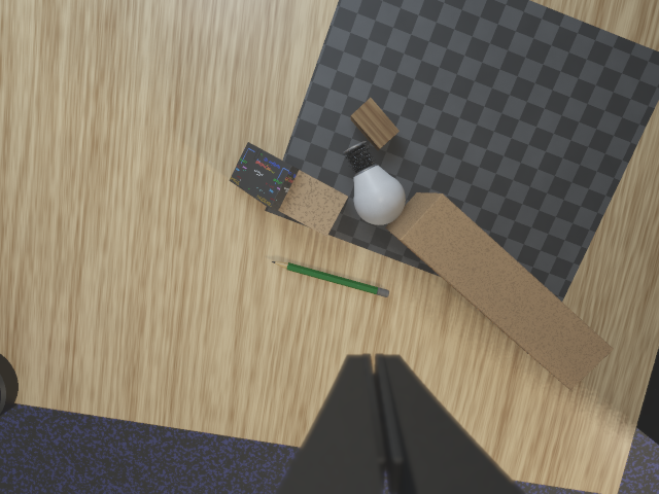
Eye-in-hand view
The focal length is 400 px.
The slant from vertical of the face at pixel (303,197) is 90°.
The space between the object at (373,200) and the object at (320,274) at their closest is 7 centimetres.
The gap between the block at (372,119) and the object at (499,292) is 6 centimetres.
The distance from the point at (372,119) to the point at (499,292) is 20 centimetres.
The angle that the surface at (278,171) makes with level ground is 40°.
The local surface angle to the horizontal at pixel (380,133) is 0°.
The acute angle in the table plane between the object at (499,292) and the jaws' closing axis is 41°.
